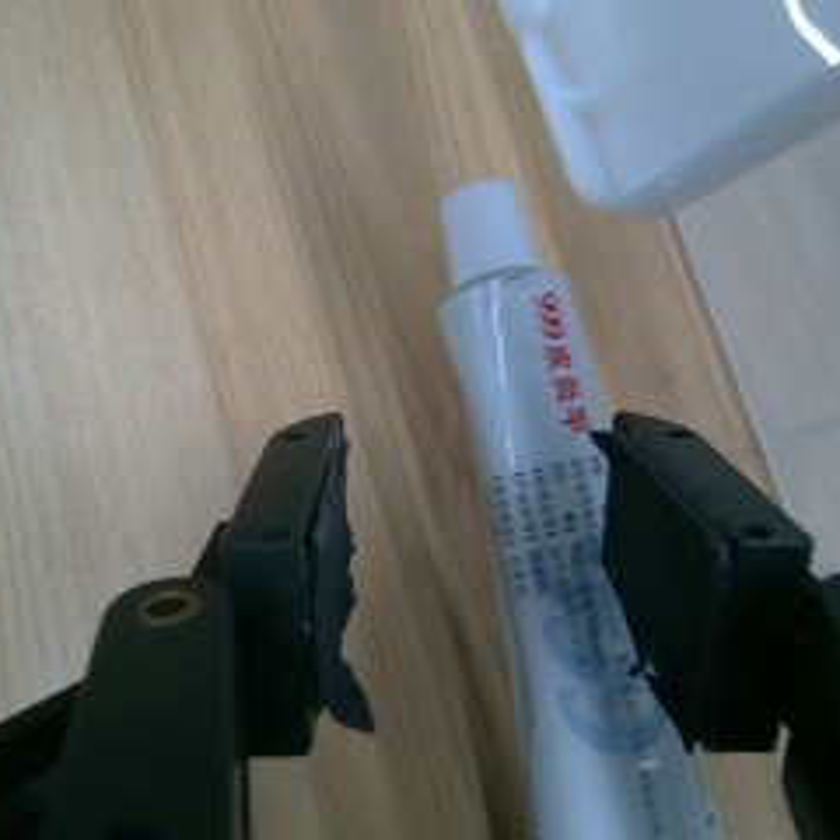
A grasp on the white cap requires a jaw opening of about 1.2 cm.
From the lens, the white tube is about 9.5 cm away.
